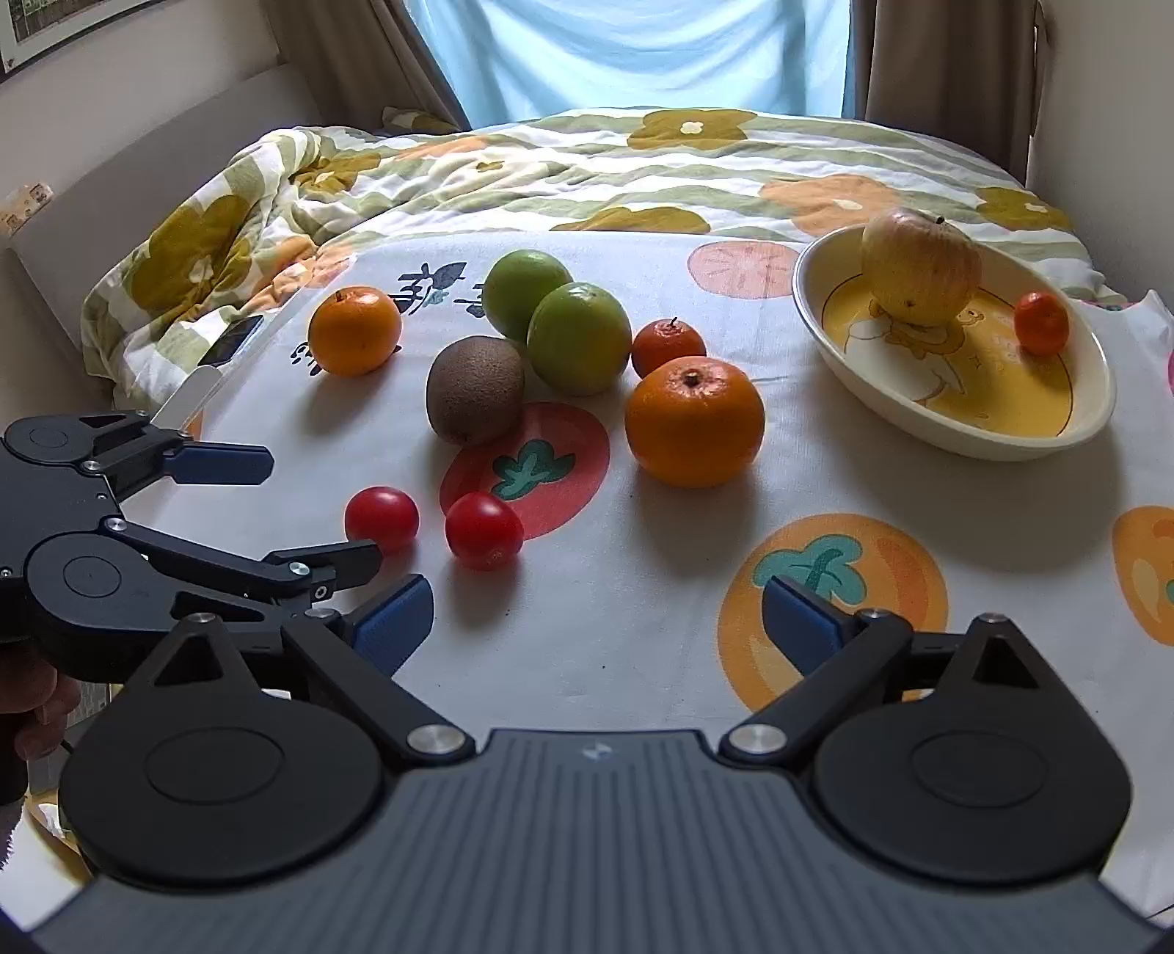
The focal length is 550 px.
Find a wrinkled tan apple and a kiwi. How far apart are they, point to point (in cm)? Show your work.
Wrinkled tan apple: pixel (923, 269), depth ≈ 23.4 cm
Kiwi: pixel (475, 389), depth ≈ 25.1 cm
Difference in the image plane ≈ 23.5 cm
Depth difference = 25.1 - 23.4 = 1.7 cm
Distance = sqrt(difference in the image plane^2 + depth difference^2) = sqrt(23.5^2 + 1.7^2) = 23.6 cm
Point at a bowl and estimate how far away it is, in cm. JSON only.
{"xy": [960, 385], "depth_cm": 24.0}
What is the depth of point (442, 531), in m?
0.237
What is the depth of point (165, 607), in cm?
10.3
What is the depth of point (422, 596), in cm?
12.2
